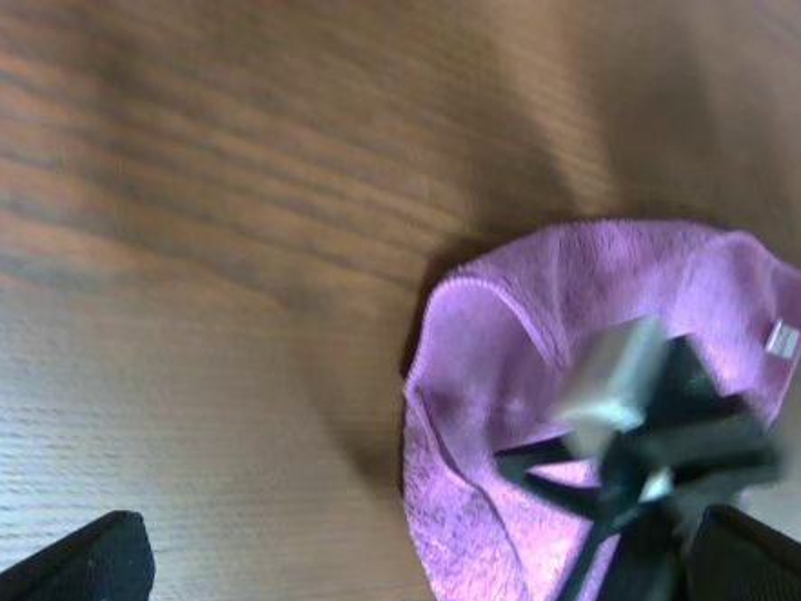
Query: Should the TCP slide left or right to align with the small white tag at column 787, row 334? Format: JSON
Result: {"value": "right"}
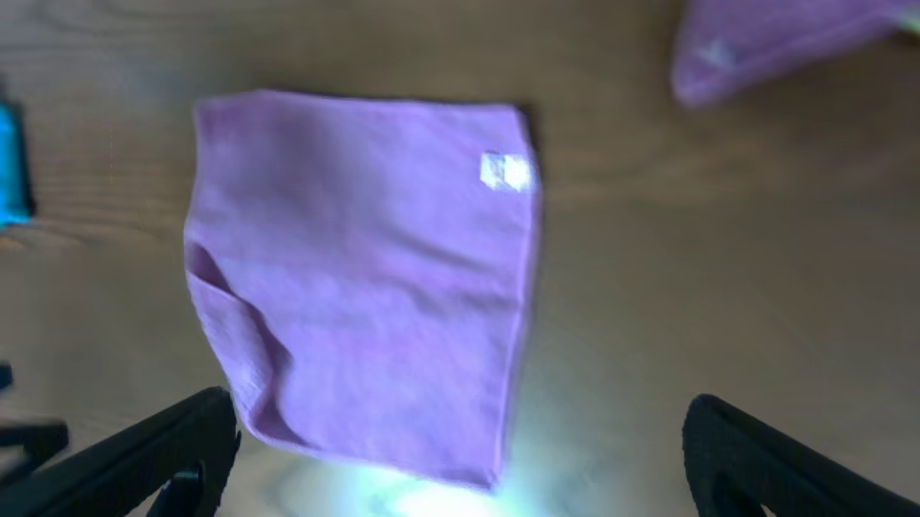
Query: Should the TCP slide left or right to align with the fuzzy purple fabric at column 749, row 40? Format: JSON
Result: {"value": "right"}
